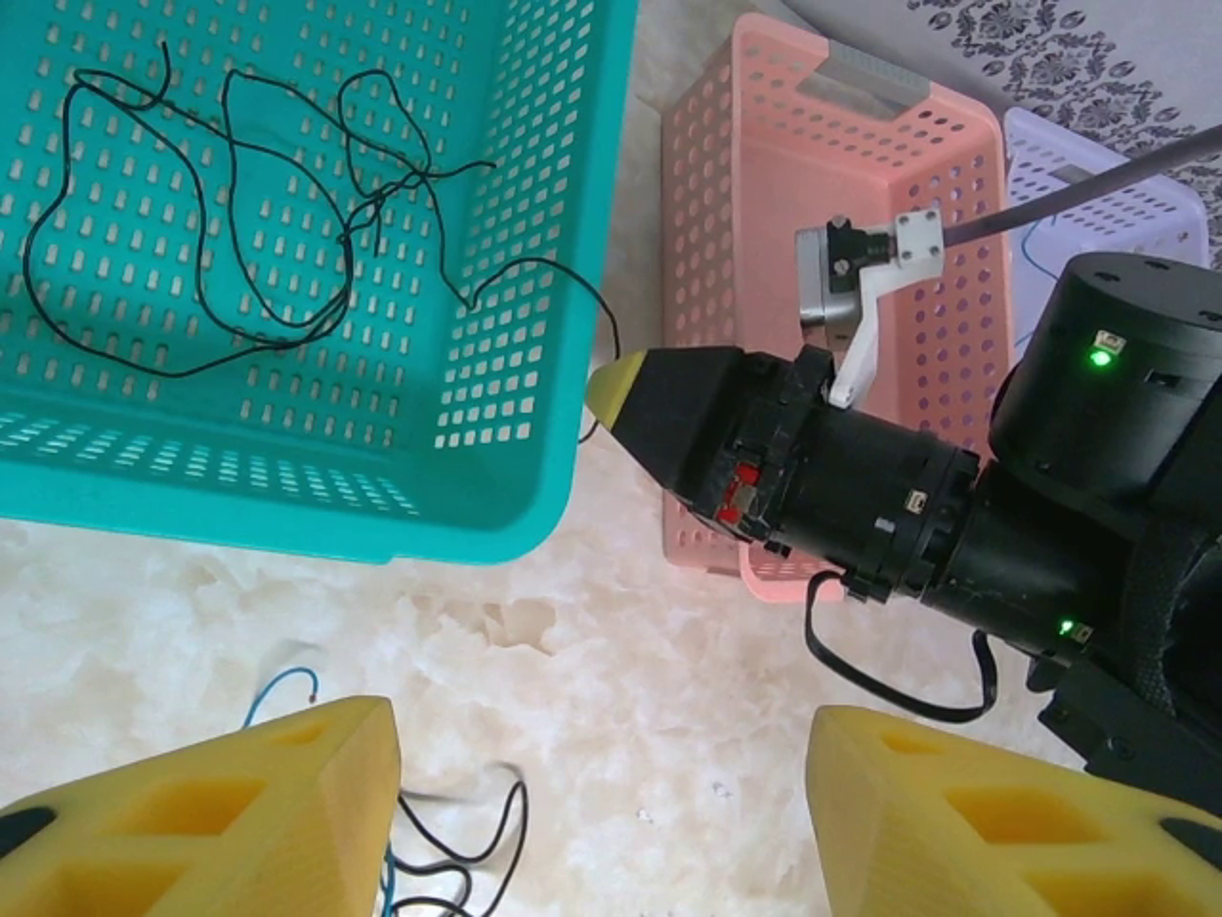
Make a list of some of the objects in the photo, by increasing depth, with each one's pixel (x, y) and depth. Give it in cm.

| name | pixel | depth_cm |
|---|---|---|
| teal plastic basket | [426, 426] | 36.0 |
| pink plastic basket | [785, 130] | 46.4 |

